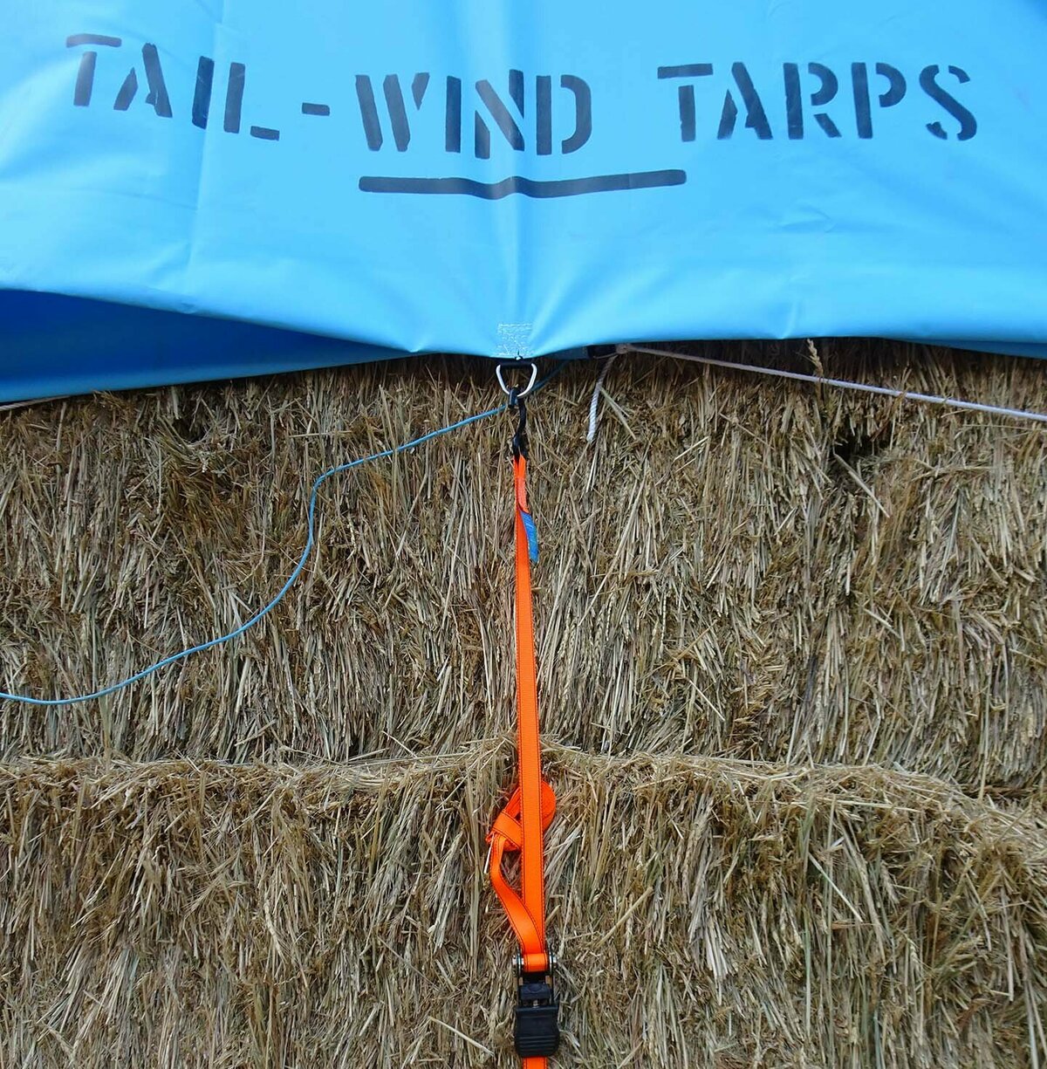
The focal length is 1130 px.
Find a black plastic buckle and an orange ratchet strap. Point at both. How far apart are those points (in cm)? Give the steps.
Black plastic buckle: at (537, 1012), depth ≈ 140.6 cm
Orange ratchet strap: at (524, 801), depth ≈ 139.7 cm
Offset in the image plane ≈ 26.5 cm
Depth offset = 140.6 − 139.7 = 0.9 cm
Straight-line distance = √(offset in the image plane² + depth offset²) = √(26.5² + 0.9²) = 26.5 cm
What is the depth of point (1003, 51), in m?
1.428
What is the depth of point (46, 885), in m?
1.486
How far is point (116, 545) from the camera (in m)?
1.521
